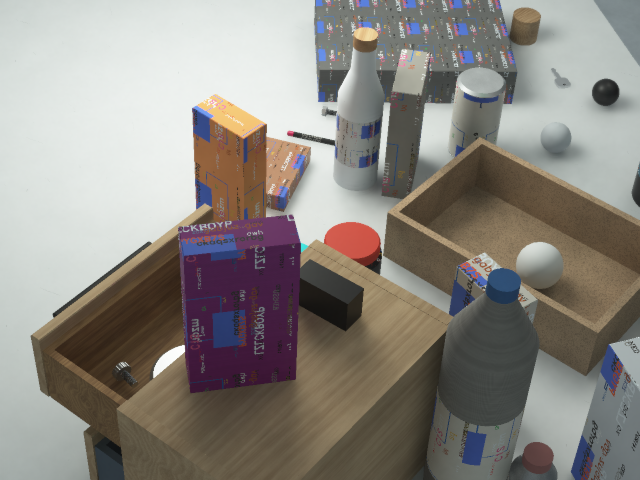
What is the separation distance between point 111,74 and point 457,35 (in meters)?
0.516

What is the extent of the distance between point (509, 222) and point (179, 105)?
50.8 cm

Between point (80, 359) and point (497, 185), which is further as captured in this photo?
point (497, 185)

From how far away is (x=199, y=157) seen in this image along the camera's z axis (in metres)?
1.554

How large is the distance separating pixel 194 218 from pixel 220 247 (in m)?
0.310

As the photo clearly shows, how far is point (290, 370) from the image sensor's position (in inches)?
44.95

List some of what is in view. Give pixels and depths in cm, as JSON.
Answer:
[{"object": "bottle", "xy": [482, 385], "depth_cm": 116.0}, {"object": "block", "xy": [330, 295], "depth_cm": 118.2}]

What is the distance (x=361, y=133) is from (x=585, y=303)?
0.356m

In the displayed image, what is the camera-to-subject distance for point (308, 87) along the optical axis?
6.039 feet

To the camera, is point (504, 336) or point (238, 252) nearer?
point (238, 252)

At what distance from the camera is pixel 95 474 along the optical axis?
50.61 inches

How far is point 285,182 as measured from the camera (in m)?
1.645

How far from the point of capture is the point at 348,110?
159.0cm

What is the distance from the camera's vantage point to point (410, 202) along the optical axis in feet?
5.090

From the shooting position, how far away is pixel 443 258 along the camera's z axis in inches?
59.53

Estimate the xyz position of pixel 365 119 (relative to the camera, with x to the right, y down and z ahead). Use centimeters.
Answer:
(5.8, -15.4, 159.4)

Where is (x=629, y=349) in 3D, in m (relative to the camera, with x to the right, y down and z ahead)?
(0.299, 0.106, 1.206)

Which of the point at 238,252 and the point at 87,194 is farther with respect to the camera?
the point at 87,194
